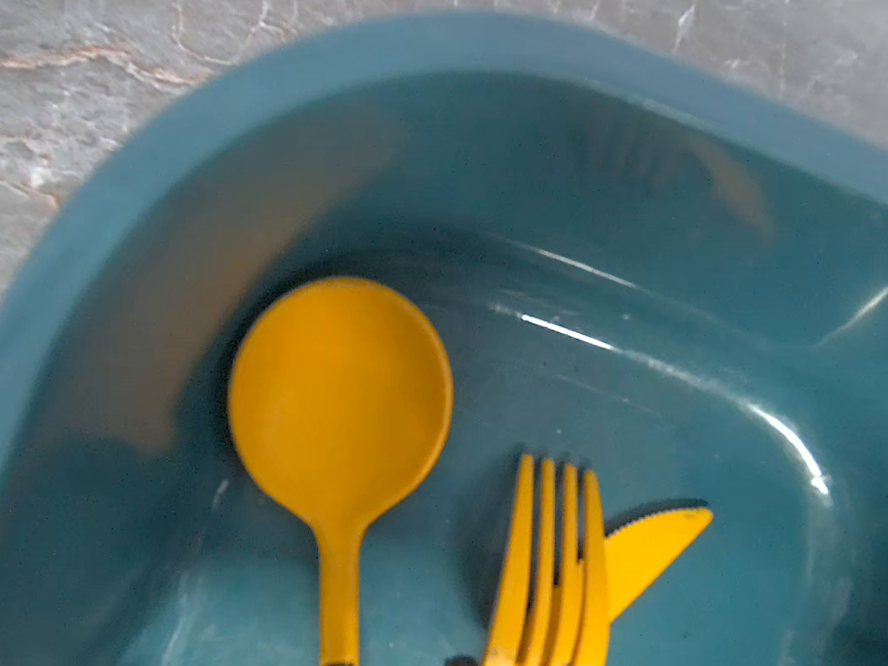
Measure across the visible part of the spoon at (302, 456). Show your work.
Real span ≈ 3.4 cm
Edges: (232, 430), (405, 496)
Span in the image = sqrt((405 - 232)^2 + (496 - 430)^2) = 185 px
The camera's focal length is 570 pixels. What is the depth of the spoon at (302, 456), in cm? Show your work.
Distance = focal length * real span / span in the image = 570 * 3.4 / 185 = 10.5 cm
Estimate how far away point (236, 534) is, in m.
0.11
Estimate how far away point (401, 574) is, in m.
0.12
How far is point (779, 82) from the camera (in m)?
0.13
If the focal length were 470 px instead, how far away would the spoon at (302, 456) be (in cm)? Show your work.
Distance = focal length * real span / span in the image = 470 * 3.4 / 185 = 8.6 cm
